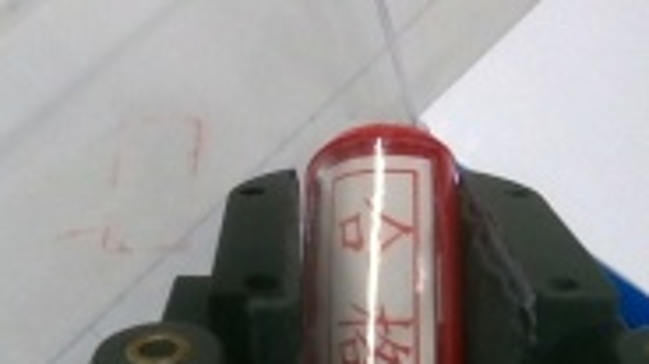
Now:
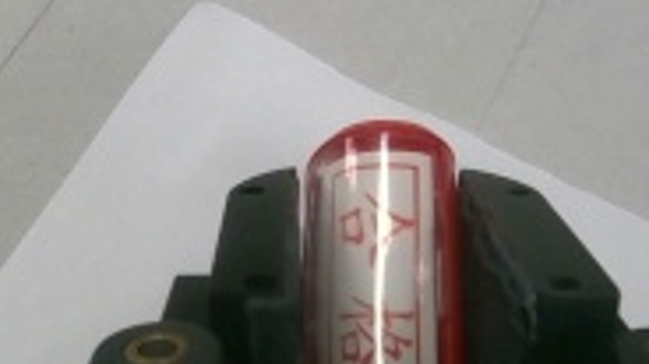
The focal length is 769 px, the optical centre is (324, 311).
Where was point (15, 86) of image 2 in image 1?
out of view
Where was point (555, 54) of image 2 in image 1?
out of view
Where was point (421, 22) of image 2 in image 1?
out of view
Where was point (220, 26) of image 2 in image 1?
out of view
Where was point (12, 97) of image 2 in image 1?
out of view
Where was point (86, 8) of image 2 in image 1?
out of view
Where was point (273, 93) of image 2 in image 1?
out of view
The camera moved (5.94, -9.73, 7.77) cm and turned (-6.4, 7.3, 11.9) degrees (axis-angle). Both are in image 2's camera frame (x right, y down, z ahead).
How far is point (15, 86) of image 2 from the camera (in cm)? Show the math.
In image 1: out of view, so can't triangulate
Depth ≈ 15.5 cm
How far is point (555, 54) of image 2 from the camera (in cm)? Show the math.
In image 1: out of view, so can't triangulate
Depth ≈ 16.0 cm
